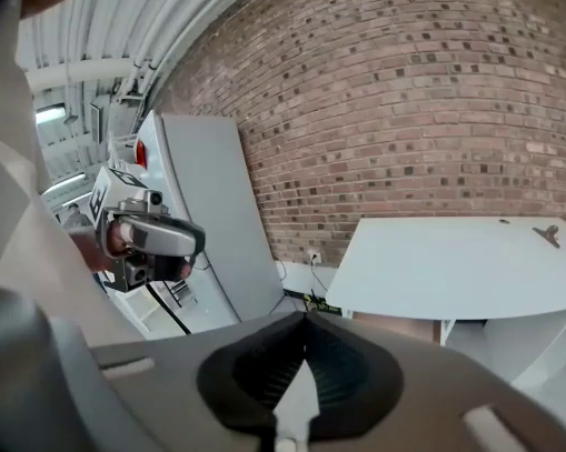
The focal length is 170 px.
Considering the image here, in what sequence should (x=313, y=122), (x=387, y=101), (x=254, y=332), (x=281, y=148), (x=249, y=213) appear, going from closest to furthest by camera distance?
(x=254, y=332)
(x=387, y=101)
(x=313, y=122)
(x=281, y=148)
(x=249, y=213)

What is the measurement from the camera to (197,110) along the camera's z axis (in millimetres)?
1319

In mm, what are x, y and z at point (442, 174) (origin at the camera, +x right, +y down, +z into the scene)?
(736, -250, 567)

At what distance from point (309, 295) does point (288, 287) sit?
21.7cm

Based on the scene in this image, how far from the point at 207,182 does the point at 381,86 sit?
1028 mm

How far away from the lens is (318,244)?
115.3cm

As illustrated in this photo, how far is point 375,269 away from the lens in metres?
0.458

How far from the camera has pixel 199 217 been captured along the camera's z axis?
2.911 ft

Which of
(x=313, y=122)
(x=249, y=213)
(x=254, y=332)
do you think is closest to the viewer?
(x=254, y=332)

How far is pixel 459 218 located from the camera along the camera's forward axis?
21.75 inches

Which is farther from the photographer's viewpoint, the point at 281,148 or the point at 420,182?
the point at 281,148

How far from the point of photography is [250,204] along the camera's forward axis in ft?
3.931

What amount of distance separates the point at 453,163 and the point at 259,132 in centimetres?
112.9

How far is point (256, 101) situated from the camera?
3.194 feet

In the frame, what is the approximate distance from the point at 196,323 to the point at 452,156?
2.259 metres

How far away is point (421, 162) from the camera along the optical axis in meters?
0.606

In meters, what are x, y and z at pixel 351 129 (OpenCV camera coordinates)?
(0.337, -0.496, 0.739)

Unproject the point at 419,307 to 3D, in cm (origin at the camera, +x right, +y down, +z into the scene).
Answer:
(30.7, 18.7, 28.4)

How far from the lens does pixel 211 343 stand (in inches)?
2.56

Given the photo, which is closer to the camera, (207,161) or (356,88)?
(356,88)

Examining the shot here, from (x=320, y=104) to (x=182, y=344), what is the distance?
1.027 meters

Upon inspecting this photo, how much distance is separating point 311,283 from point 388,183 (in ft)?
3.115

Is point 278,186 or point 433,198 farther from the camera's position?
point 278,186
